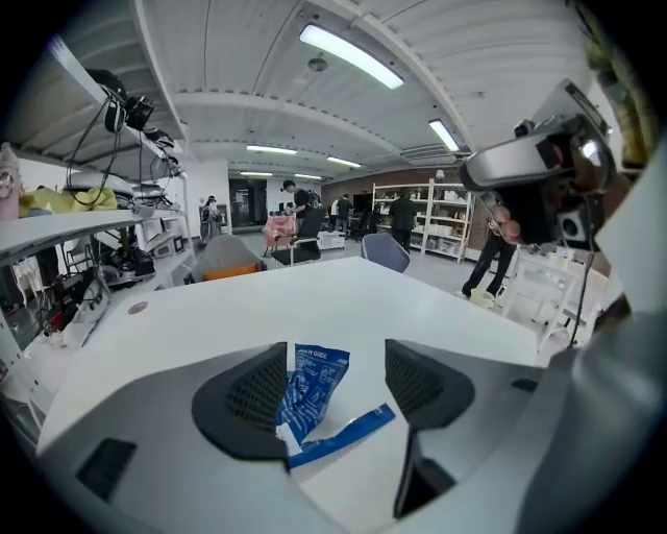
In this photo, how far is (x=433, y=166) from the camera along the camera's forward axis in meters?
3.679

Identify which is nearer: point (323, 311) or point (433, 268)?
point (323, 311)

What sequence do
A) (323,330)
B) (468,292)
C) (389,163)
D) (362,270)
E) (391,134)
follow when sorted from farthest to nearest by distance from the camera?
(389,163), (391,134), (468,292), (362,270), (323,330)

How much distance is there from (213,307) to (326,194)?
21.043ft

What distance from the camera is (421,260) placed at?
12.057ft

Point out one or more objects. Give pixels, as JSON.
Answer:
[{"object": "wrapper", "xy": [311, 381]}]

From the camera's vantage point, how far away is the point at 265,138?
10.331ft

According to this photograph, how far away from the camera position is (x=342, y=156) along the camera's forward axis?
4.648m

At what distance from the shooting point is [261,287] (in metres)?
0.380

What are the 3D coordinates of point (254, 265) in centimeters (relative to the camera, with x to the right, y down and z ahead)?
(-56.3, 0.0, 103.0)

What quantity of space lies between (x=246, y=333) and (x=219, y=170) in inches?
229.27

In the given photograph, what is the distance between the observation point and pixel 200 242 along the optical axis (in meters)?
3.971

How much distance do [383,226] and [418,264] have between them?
2066 mm

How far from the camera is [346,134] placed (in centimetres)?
308.6

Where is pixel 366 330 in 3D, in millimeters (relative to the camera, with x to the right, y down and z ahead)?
(52, 111, 257)

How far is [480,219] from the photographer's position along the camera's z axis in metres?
3.081

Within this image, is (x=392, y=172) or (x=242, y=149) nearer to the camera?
(x=242, y=149)

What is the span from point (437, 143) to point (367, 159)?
7.379ft
